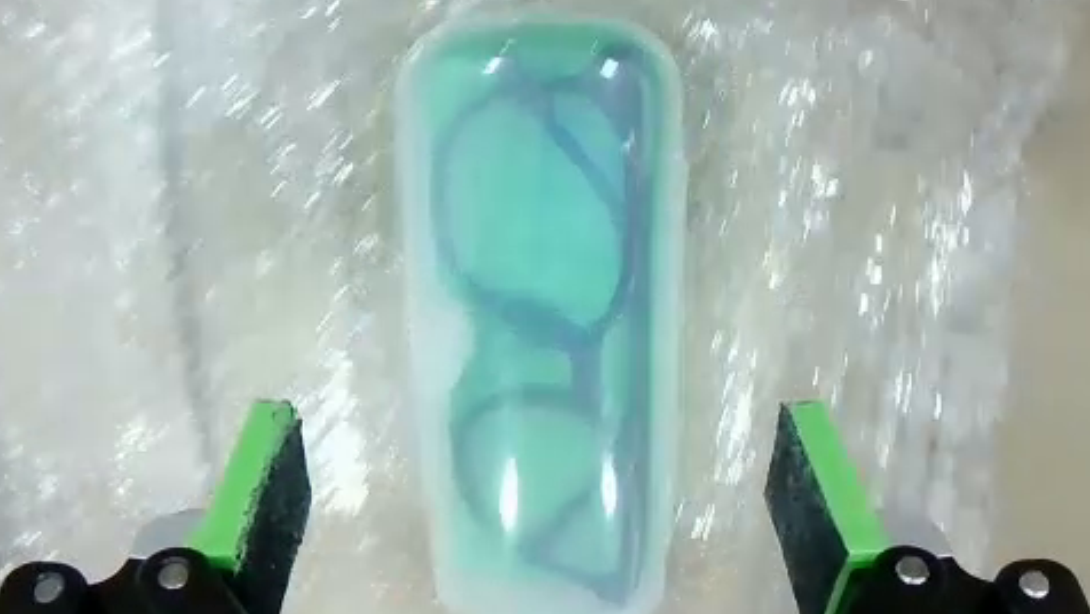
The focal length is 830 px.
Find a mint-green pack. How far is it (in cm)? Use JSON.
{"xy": [543, 340], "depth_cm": 19.1}
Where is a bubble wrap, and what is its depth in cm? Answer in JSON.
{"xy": [99, 108], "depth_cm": 19.5}
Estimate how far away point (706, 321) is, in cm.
20.3
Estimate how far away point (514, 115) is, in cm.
18.0
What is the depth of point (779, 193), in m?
0.199
